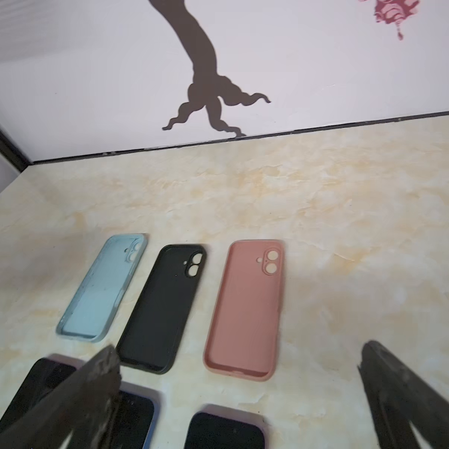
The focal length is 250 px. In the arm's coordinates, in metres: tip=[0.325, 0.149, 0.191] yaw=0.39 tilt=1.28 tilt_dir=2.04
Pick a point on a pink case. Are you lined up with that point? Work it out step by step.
Pink case: at (241, 345)
Going straight down, the gripper lands at: (289, 430)
Gap right in the image: about -0.040 m
Gap up in the image: about 0.066 m
Image right, in the arm's axes = (cos(yaw), sin(yaw)) = (cos(0.39), sin(0.39)) = (0.925, 0.380)
Image up, in the arm's axes = (-sin(yaw), cos(yaw)) = (-0.380, 0.925)
Move = gap right * image right + gap up * image up = -0.040 * (0.925, 0.380) + 0.066 * (-0.380, 0.925) = (-0.062, 0.046) m
New position = tip + move = (0.325, 0.149) + (-0.062, 0.046) = (0.263, 0.195) m
Length of the move = sqrt((-0.062)^2 + 0.046^2) = 0.077 m
Lined up (within 0.02 m)? 0.077 >= 0.02, so no
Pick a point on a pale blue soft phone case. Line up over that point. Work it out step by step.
Pale blue soft phone case: at (86, 318)
Going straight down, the gripper lands at: (289, 430)
Gap right in the image: about -0.248 m
Gap up in the image: about 0.117 m
Image right, in the arm's axes = (cos(yaw), sin(yaw)) = (cos(0.39), sin(0.39)) = (0.925, 0.380)
Image up, in the arm's axes = (-sin(yaw), cos(yaw)) = (-0.380, 0.925)
Move = gap right * image right + gap up * image up = -0.248 * (0.925, 0.380) + 0.117 * (-0.380, 0.925) = (-0.274, 0.014) m
New position = tip + move = (0.325, 0.149) + (-0.274, 0.014) = (0.051, 0.163) m
Length of the move = sqrt((-0.274)^2 + 0.014^2) = 0.274 m
Lined up to begin with (within 0.02 m)? 0.274 >= 0.02, so no
